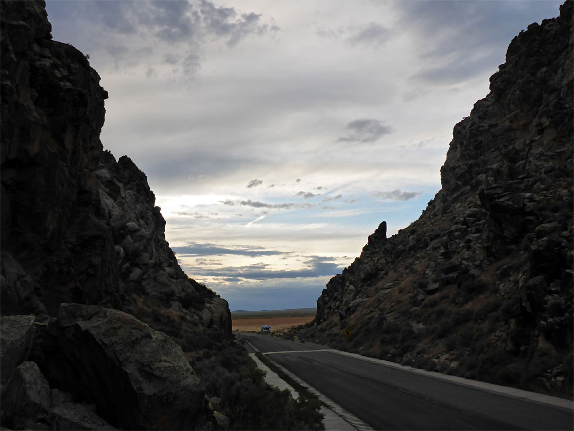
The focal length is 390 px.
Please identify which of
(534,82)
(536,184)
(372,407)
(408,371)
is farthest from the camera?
(534,82)

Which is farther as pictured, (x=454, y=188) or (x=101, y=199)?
(x=454, y=188)

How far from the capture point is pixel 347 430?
12031 millimetres

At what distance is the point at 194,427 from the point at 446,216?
52968 millimetres

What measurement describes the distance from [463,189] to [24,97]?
52.4 metres

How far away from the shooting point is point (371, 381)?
2125cm

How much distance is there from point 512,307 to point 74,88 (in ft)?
92.1

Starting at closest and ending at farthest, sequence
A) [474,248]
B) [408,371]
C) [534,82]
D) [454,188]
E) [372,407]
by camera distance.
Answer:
[372,407], [408,371], [474,248], [534,82], [454,188]

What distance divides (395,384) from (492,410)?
6389mm

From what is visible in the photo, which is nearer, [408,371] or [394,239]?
[408,371]

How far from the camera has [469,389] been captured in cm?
1814

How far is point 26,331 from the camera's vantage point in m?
8.37

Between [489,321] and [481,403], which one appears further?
[489,321]

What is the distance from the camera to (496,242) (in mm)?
34156

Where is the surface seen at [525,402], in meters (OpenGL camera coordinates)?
(9.18, -7.18, -15.04)

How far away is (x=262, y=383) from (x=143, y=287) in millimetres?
27165

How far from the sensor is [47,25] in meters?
20.5

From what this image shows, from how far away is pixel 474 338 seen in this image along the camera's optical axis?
81.9ft

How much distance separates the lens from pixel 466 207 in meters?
48.6

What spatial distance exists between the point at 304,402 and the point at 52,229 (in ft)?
45.8

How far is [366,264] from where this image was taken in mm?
66875

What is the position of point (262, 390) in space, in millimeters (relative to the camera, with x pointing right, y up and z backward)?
(-932, -6606, -14766)

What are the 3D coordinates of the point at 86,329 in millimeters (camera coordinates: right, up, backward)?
(-4397, -2493, -8602)
